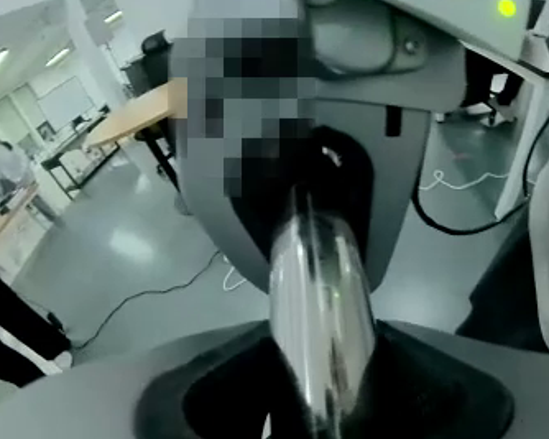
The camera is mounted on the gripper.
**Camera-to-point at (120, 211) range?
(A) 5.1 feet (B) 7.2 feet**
B

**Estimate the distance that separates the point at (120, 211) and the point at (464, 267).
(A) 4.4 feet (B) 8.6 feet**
B

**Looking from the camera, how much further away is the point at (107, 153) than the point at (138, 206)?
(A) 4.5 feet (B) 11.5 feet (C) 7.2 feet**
A

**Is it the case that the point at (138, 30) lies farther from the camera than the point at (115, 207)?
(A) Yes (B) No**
A

